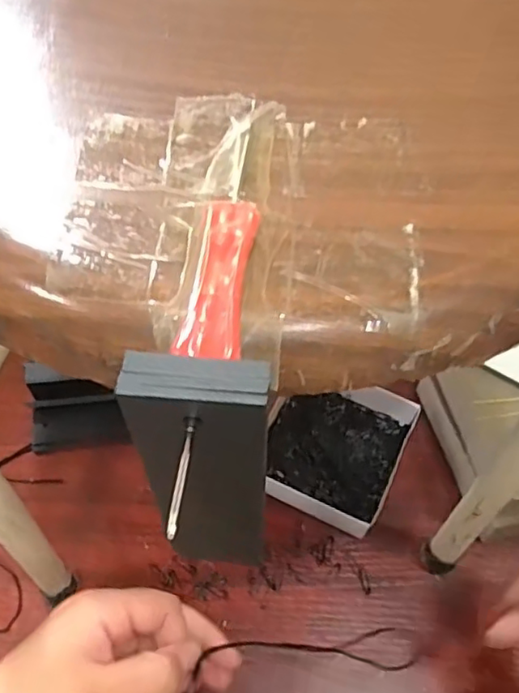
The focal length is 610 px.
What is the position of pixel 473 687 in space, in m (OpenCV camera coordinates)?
(0.133, 0.213, 0.373)

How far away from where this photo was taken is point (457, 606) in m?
0.400

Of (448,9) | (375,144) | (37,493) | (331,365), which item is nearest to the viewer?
(331,365)

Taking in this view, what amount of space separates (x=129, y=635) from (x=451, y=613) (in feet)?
0.731

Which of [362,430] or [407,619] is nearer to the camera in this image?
[407,619]

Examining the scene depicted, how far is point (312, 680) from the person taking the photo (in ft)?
1.240

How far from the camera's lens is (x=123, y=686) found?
26.6 centimetres

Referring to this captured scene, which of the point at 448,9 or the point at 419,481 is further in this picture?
the point at 419,481

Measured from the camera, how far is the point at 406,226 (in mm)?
183

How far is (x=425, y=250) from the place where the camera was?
0.579 feet

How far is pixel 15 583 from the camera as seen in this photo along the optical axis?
0.402 metres

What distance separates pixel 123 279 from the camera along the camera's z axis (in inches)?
6.49

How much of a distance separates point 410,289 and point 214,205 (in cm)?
6.3

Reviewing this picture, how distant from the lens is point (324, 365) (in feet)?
0.531

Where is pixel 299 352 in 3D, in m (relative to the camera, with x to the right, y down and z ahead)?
(0.010, 0.002, 0.160)

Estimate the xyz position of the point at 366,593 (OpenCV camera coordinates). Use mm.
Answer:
(71, 167, 404)

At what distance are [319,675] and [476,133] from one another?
0.328m

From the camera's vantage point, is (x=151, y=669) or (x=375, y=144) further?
(x=151, y=669)

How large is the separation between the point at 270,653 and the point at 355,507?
11.5 cm

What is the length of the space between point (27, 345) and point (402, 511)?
13.45 inches

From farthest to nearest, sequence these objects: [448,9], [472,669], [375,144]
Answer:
[472,669], [448,9], [375,144]

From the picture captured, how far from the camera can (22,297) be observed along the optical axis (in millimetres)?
164

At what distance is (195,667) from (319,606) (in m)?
0.129
